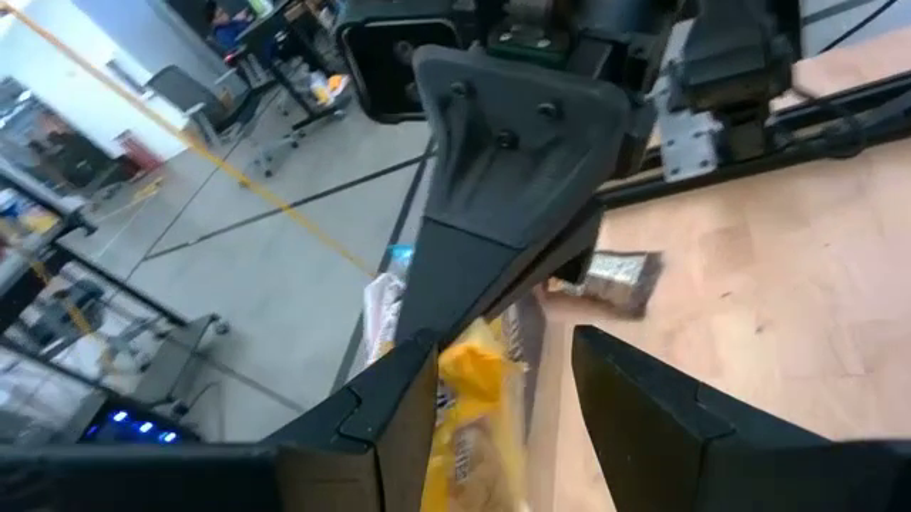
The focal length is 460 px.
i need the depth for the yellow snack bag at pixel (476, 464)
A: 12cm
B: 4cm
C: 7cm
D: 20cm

A

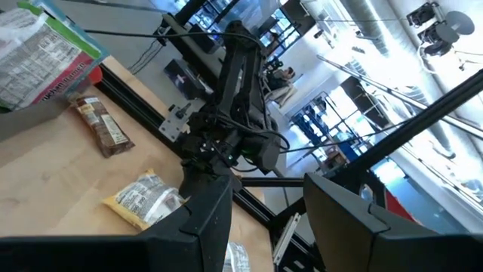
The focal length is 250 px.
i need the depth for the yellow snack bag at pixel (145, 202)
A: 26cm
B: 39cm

B

